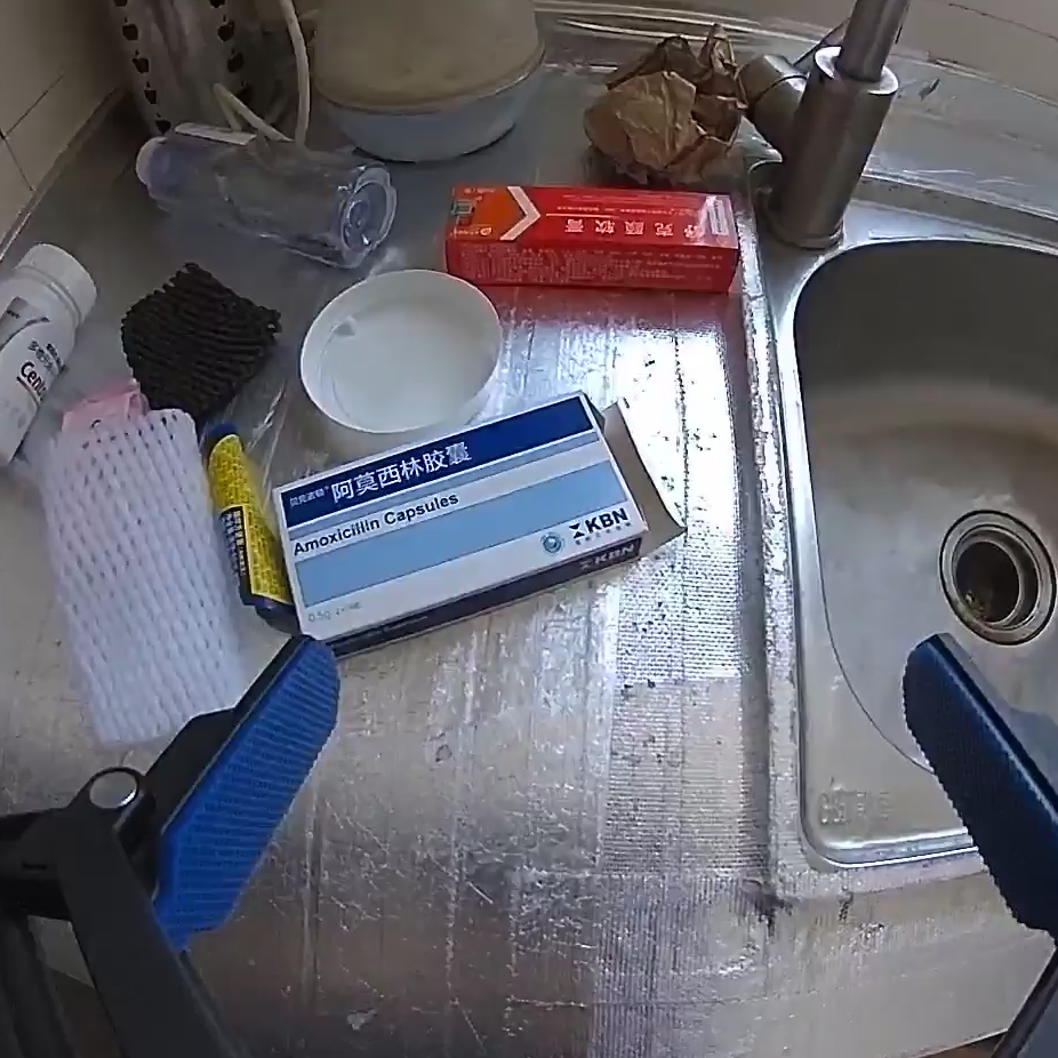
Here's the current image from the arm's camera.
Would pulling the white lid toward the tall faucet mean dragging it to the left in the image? no
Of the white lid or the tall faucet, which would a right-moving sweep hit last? the tall faucet
